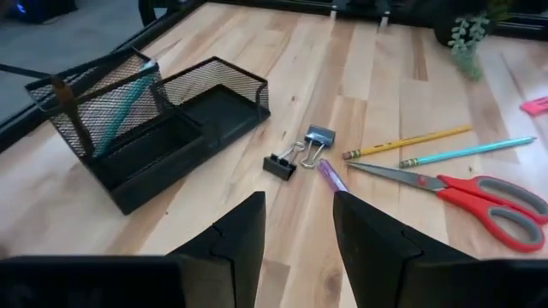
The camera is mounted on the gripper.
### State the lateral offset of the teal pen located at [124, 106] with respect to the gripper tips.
15.5 cm left

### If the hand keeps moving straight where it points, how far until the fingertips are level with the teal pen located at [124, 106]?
Approximately 16.7 cm

